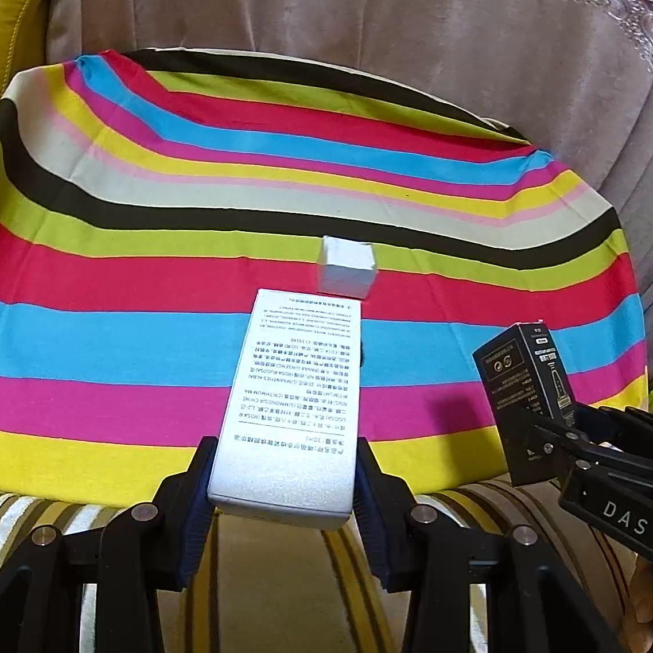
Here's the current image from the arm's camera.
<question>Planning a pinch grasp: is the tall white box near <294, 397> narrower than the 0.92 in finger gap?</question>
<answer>no</answer>
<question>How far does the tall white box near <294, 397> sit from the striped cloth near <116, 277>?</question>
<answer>9.1 in</answer>
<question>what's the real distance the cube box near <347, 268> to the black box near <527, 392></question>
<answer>6.7 in</answer>
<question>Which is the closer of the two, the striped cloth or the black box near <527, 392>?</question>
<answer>the black box</answer>
